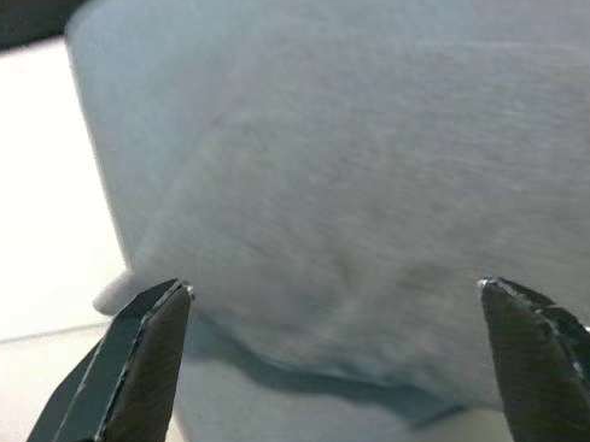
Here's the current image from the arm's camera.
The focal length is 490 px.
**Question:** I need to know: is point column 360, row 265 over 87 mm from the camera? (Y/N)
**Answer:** Y

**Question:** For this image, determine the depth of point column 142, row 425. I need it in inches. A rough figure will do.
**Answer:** 3 in

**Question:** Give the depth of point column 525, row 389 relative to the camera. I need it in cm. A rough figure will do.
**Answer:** 9 cm

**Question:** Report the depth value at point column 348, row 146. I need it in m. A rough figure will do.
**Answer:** 0.23 m

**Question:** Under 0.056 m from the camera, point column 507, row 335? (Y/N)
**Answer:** N

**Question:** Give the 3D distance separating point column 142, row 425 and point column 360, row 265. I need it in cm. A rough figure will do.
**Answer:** 14 cm

